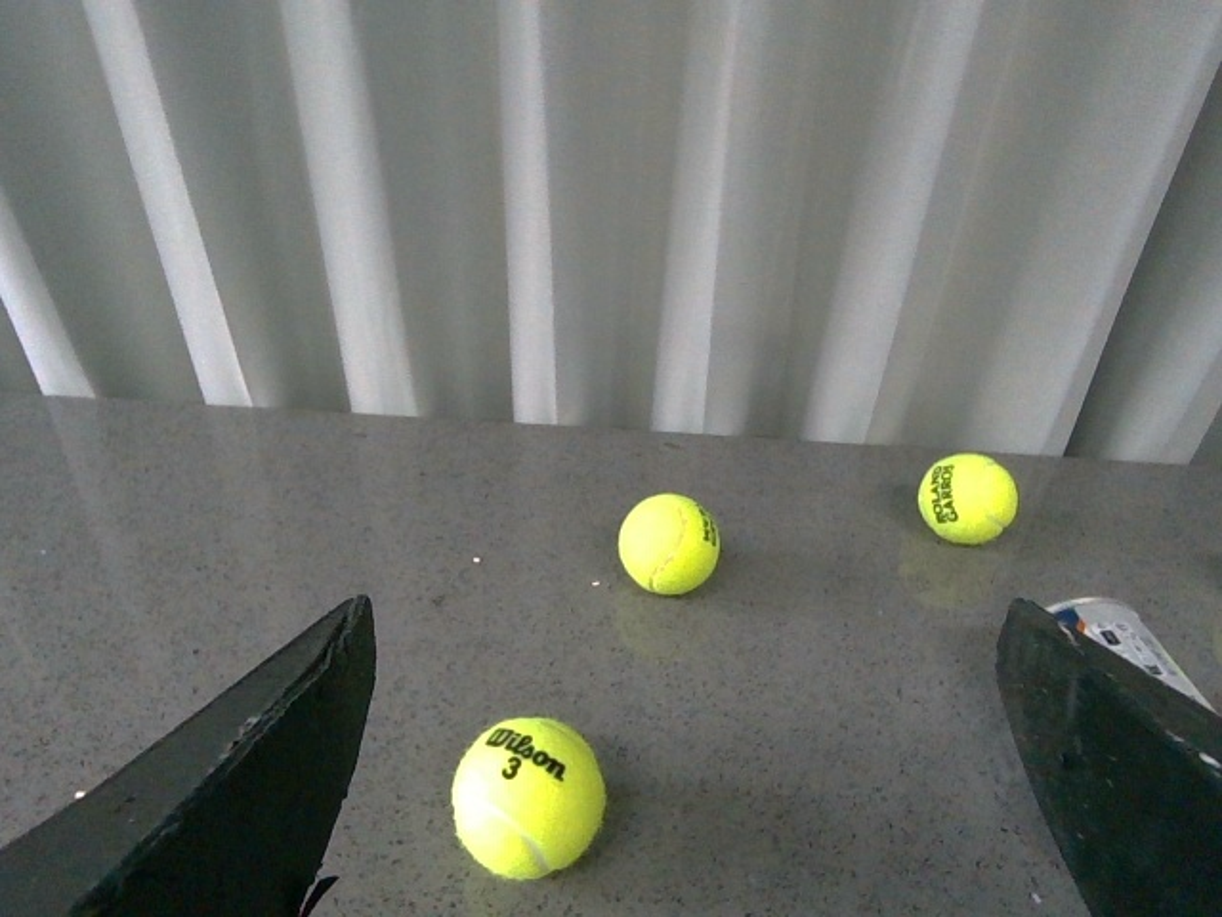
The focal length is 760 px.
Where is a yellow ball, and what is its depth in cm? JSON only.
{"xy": [527, 793], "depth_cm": 32.4}
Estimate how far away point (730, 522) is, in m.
0.61
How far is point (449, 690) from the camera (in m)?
0.44
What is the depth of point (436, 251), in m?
0.66
